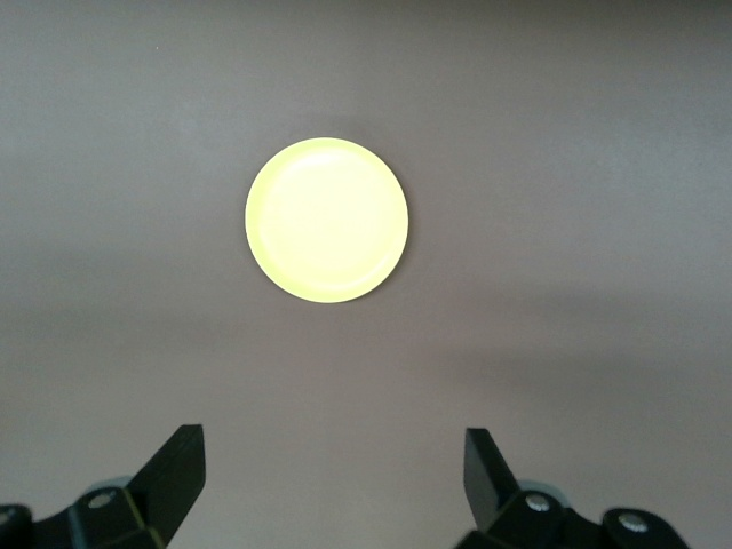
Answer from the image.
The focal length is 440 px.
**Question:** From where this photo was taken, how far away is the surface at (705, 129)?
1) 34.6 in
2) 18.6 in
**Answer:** 2) 18.6 in

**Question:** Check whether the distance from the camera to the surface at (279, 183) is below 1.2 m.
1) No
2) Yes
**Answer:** 2) Yes

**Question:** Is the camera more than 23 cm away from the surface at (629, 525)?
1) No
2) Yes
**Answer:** 1) No

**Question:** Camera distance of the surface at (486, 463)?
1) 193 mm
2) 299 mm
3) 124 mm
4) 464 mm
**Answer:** 3) 124 mm

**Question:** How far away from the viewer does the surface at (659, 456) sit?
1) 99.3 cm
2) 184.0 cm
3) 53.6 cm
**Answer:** 3) 53.6 cm

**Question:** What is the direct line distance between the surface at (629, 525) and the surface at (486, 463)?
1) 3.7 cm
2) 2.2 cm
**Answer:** 1) 3.7 cm

